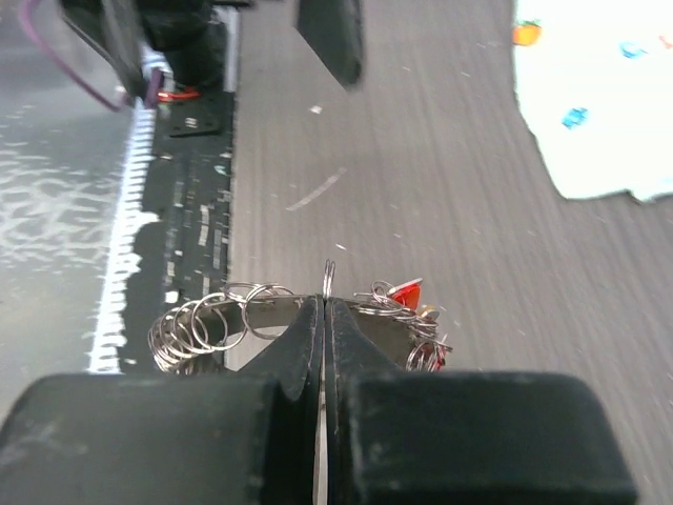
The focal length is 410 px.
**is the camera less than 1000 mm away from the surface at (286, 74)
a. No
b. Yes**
b

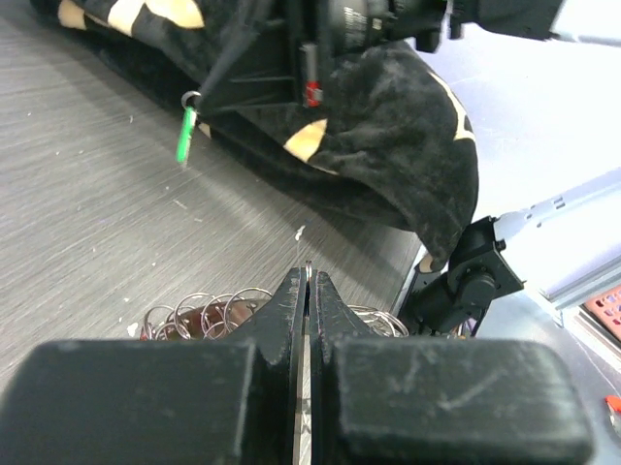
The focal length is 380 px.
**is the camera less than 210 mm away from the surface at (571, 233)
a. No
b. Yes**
a

